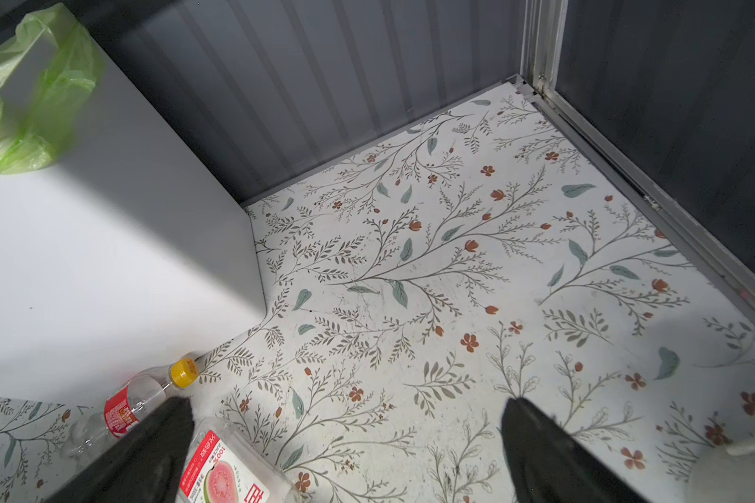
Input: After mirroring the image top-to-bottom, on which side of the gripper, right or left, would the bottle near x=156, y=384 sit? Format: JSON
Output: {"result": "left"}
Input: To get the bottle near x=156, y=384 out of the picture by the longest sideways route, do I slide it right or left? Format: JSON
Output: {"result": "right"}
